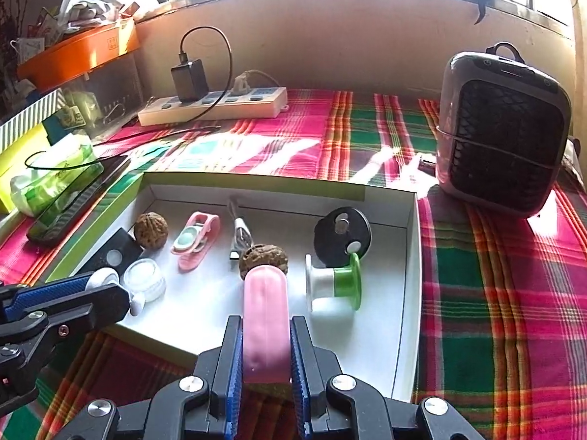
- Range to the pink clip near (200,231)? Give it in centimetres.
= 21.9
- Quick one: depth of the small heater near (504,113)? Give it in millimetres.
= 153
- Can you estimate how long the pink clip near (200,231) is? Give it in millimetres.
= 47
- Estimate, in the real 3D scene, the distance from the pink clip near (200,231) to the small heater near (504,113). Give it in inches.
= 9.8
